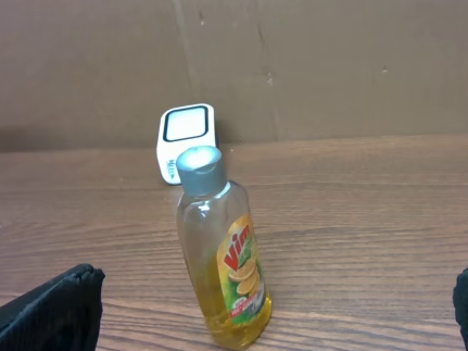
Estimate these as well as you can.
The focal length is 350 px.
Input: Would a move to the left bring the gripper in line with the bottle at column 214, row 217?
Output: Yes
Input: Looking down the gripper's axis, how far ahead of the tips is the bottle (inches)?
Output: 5.1
